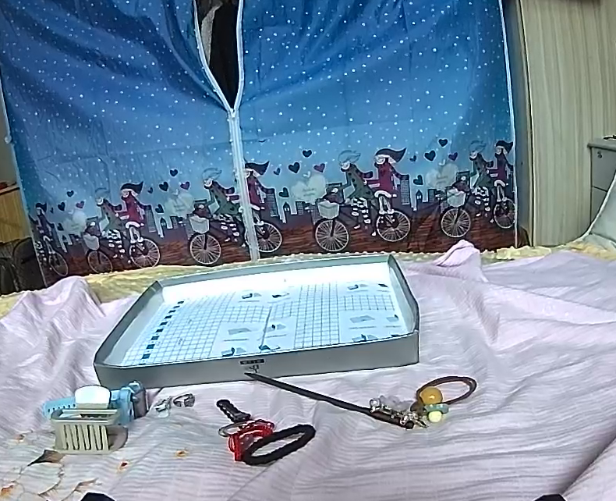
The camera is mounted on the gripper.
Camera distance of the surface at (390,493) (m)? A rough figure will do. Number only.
0.27
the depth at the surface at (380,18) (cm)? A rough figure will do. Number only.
119
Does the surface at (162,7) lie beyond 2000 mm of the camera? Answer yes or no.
No.
